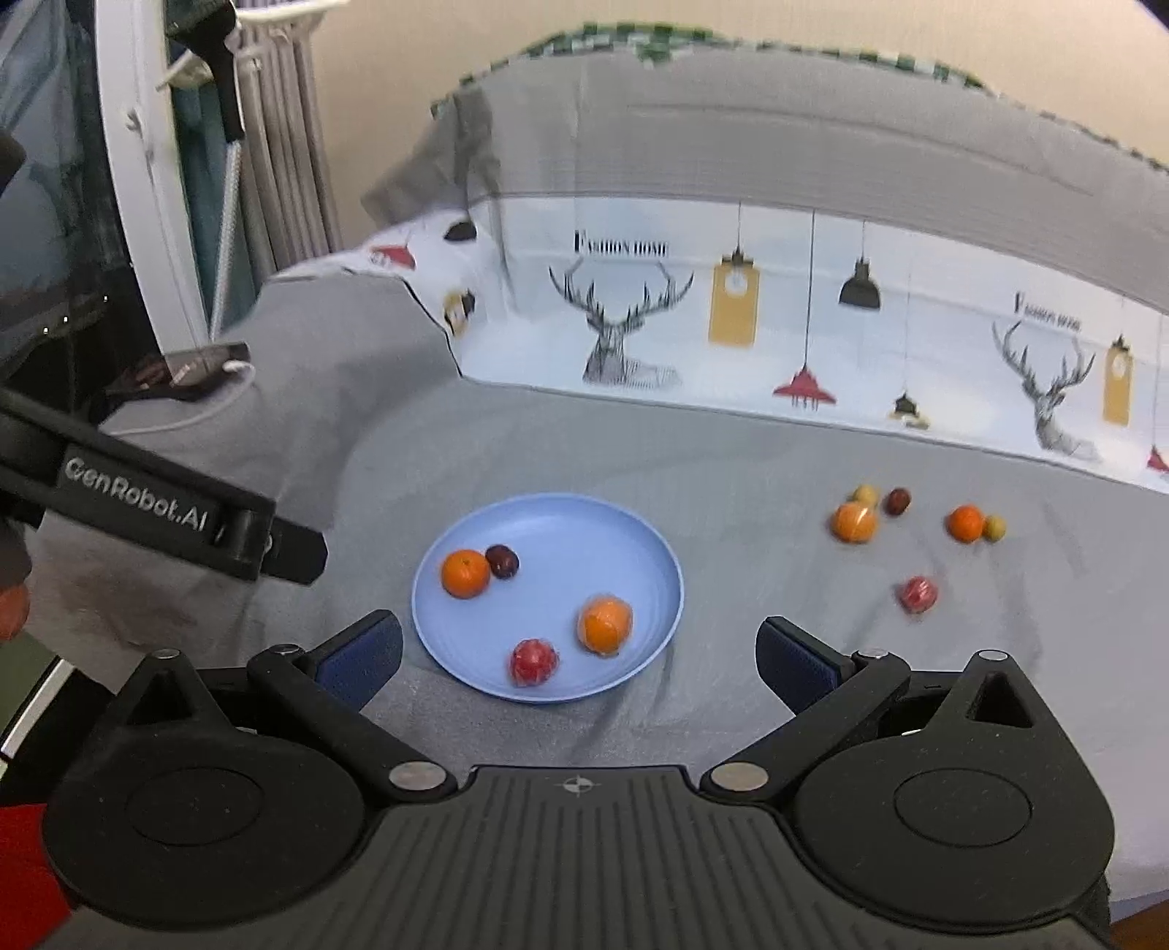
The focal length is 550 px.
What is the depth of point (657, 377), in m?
0.665
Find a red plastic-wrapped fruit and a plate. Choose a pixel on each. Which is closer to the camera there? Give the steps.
Red plastic-wrapped fruit: pixel (533, 661), depth ~ 34.3 cm
Plate: pixel (578, 546), depth ~ 44.9 cm
Depths: 34.3 < 44.9
Closer: red plastic-wrapped fruit
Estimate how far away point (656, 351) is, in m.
0.686
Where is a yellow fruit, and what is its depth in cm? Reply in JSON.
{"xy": [996, 529], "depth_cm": 41.6}
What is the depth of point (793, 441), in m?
0.561
